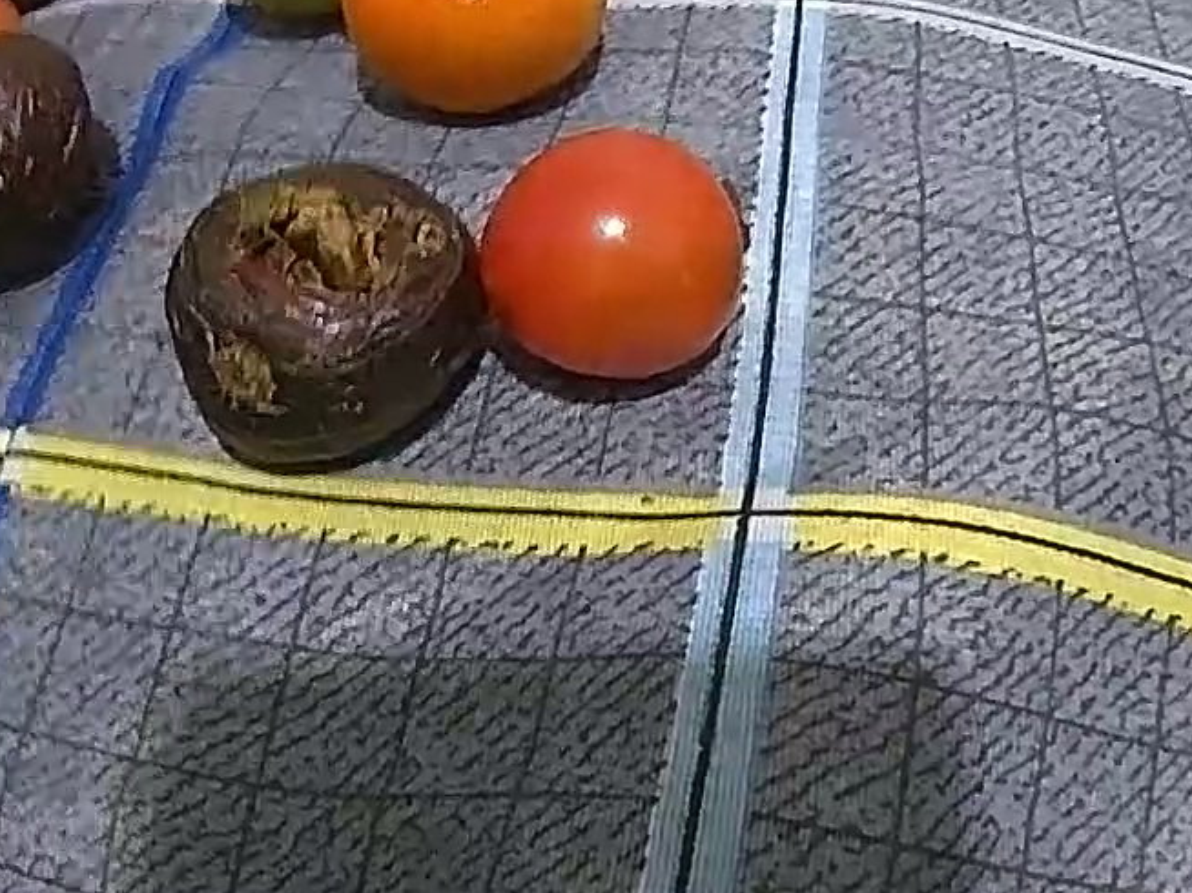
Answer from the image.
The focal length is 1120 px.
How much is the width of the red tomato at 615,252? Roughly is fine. 3 centimetres
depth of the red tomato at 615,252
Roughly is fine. 12 centimetres
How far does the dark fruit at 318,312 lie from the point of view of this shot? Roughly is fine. 12 centimetres
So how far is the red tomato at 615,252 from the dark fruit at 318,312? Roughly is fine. 3 centimetres
